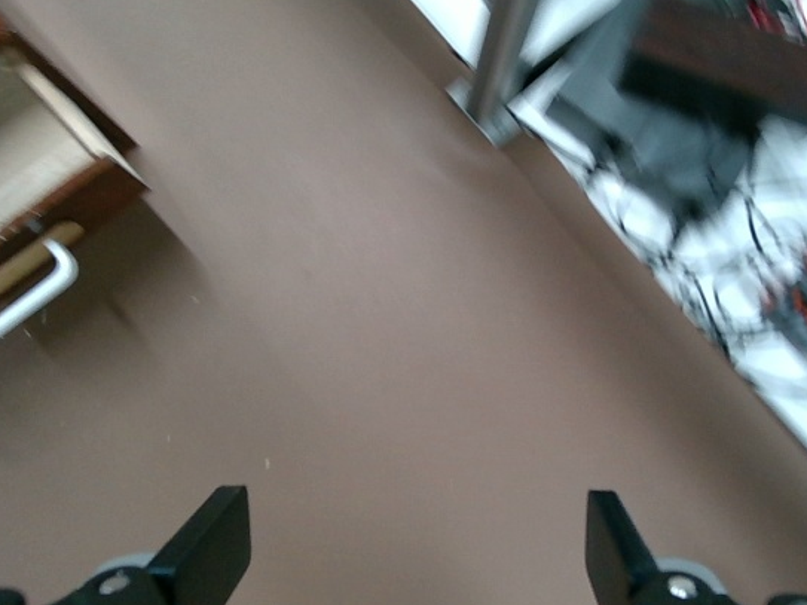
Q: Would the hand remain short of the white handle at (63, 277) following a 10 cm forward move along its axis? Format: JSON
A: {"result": true}
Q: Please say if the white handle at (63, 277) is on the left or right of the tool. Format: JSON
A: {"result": "left"}
